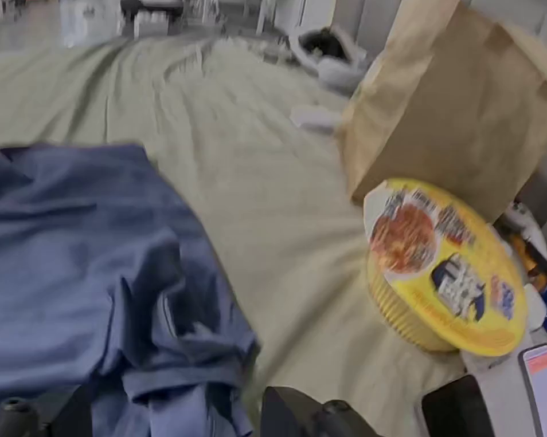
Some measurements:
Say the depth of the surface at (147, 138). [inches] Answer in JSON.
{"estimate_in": 14.5}
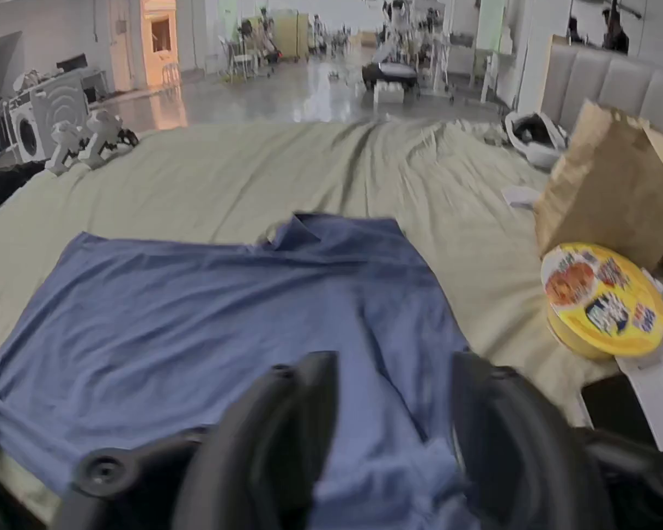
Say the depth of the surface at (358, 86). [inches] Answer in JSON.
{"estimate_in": 149.1}
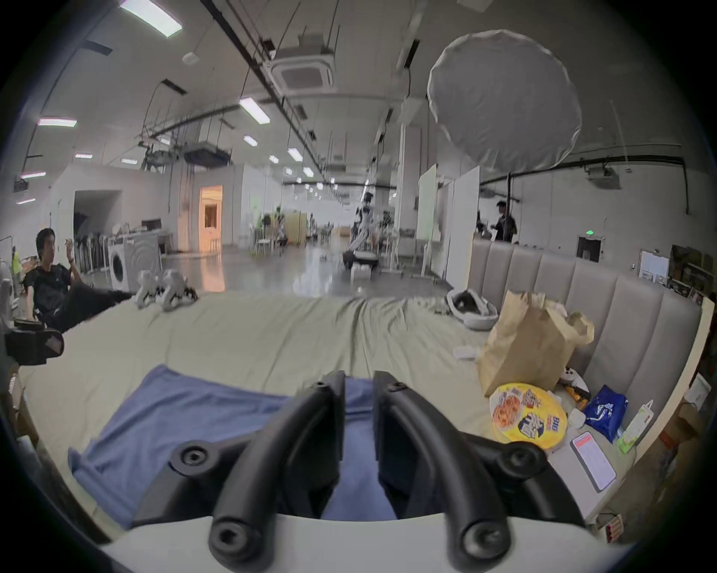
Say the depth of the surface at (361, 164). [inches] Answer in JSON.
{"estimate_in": 263.8}
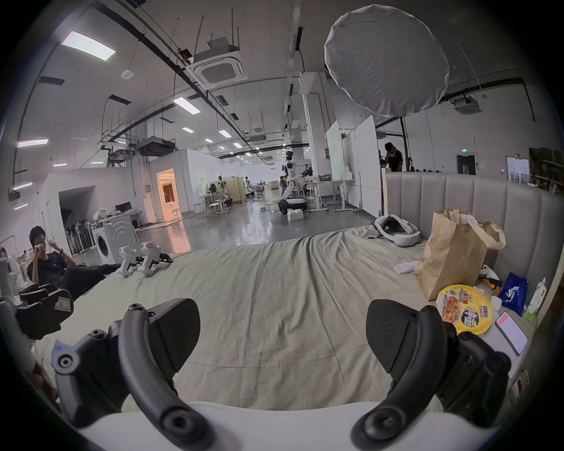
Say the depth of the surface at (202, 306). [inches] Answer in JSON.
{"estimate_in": 18.9}
